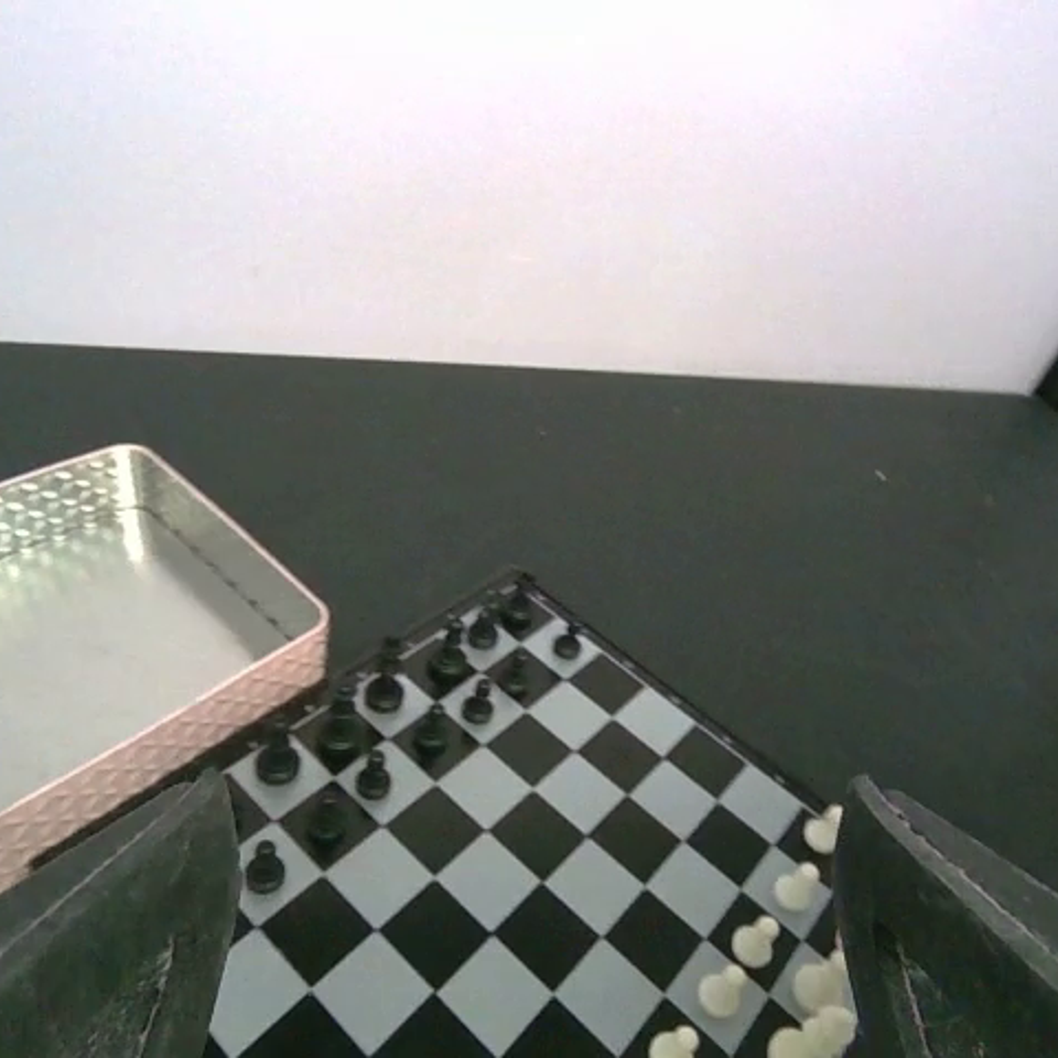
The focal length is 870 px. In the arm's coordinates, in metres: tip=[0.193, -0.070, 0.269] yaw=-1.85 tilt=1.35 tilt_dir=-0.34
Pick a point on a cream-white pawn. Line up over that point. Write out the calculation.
Cream-white pawn: pixel (719, 990)
Going straight down, the gripper lands: below the image
Offset right in the image ≈ 0.127 m
Offset up in the image ≈ 0.097 m
Image right, in the arm's axes = (cos(yaw), sin(yaw)) = (cos(-1.85), sin(-1.85)) = (-0.276, -0.961)
Image up, in the arm's axes = (-sin(yaw), cos(yaw)) = (0.961, -0.276)
Move = offset right * image right + offset up * image up = 0.127 * (-0.276, -0.961) + 0.097 * (0.961, -0.276) = (0.058, -0.149) m
New position = tip + move = (0.193, -0.070) + (0.058, -0.149) = (0.251, -0.219) m
Distance to move = sqrt(0.058^2 + (-0.149)^2) = 0.160 m
Lined up before moving (within 0.02 m)? 0.160 >= 0.02, so no
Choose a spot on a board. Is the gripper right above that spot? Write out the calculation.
Board: pixel (547, 880)
Going straight down, the gripper lands: below the image
Offset right in the image ≈ 0.060 m
Offset up in the image ≈ 0.138 m
Image right, in the arm's axes = (cos(yaw), sin(yaw)) = (cos(-1.85), sin(-1.85)) = (-0.276, -0.961)
Image up, in the arm's axes = (-sin(yaw), cos(yaw)) = (0.961, -0.276)
Move = offset right * image right + offset up * image up = 0.060 * (-0.276, -0.961) + 0.138 * (0.961, -0.276) = (0.116, -0.096) m
New position = tip + move = (0.193, -0.070) + (0.116, -0.096) = (0.309, -0.166) m
Distance to move = sqrt(0.116^2 + (-0.096)^2) = 0.151 m
Lined up (within 0.02 m)? 0.151 >= 0.02, so no
